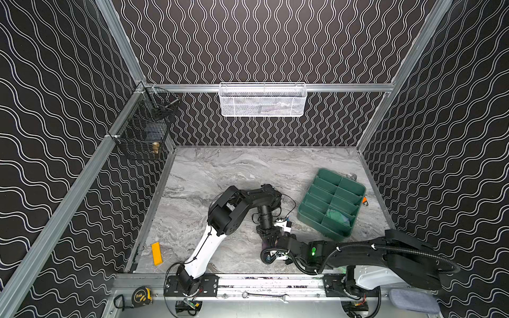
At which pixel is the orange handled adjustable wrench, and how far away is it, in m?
(365, 202), 0.979 m
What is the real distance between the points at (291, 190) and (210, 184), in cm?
43.5
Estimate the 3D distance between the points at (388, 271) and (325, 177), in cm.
53.9
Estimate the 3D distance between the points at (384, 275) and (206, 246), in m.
0.509
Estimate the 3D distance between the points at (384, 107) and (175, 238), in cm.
120.2
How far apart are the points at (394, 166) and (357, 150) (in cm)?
30.5
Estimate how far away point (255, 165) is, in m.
1.145
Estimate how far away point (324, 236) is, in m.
0.885
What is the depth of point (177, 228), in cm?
91.2
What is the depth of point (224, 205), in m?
0.604
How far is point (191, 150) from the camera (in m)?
1.213
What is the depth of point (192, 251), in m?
0.844
